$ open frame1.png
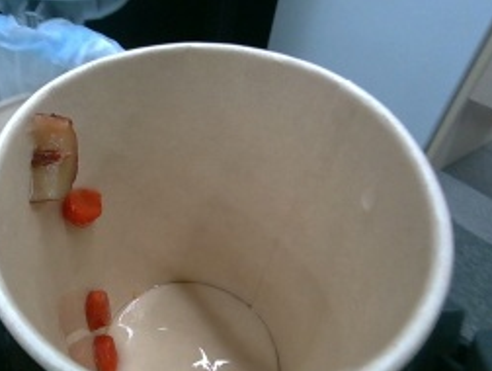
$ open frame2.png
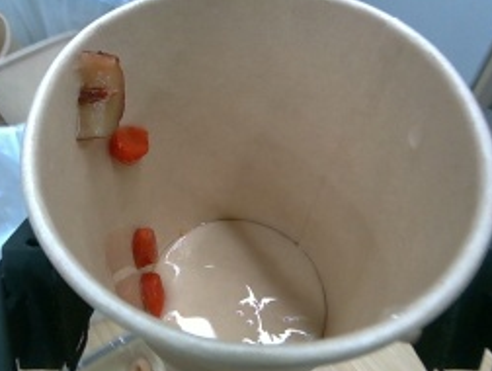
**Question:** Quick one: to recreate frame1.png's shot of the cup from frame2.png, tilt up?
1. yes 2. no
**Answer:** 1

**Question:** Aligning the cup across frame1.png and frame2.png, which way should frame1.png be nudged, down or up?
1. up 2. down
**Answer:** 1

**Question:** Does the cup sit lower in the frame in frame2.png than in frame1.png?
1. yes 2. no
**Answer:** 2

